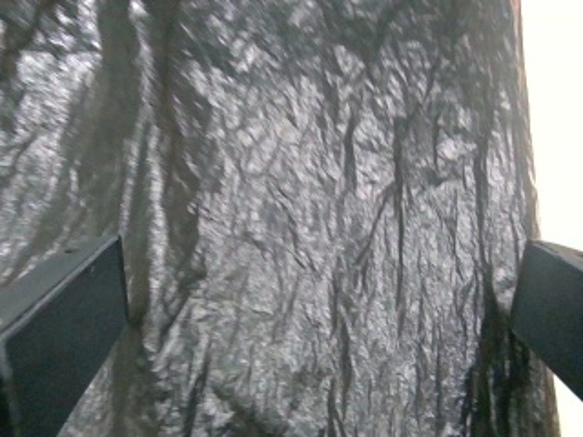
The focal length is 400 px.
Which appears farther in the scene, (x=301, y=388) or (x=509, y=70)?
(x=509, y=70)

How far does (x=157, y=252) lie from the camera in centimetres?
12.3

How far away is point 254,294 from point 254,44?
0.324ft

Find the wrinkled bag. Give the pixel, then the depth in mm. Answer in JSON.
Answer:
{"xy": [303, 219], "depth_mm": 131}

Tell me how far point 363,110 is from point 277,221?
0.178 ft

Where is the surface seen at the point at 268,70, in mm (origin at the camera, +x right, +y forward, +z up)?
(-9, 152, 57)

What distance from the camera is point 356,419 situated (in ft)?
0.36

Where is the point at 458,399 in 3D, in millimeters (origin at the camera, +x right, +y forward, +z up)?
(48, 116, -53)

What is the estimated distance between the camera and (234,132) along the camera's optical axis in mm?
142

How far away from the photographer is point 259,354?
116mm

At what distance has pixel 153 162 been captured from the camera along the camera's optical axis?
13.4 cm

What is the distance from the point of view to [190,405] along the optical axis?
11.0cm

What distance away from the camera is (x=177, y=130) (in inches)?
5.51

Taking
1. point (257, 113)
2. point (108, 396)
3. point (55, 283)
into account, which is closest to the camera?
point (55, 283)

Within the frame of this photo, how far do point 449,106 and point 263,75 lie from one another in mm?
70

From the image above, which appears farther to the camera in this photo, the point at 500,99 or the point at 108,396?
the point at 500,99

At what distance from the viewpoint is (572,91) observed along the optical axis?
148mm

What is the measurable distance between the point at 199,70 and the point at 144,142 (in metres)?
0.04
